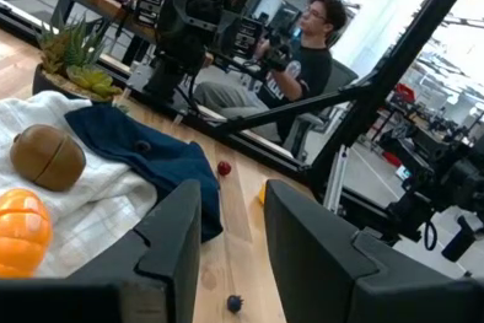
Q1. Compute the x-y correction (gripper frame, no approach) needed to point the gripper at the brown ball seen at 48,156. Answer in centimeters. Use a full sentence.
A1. The in-plane displacement from the gripper axis to the brown ball seen at 48,156 amounts to 14.8cm left and 8.7cm down.

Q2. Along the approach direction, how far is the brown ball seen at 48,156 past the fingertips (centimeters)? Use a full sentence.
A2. Along the gripper's pointing direction, the brown ball seen at 48,156 lies ahead of the fingertips by 22.8cm.

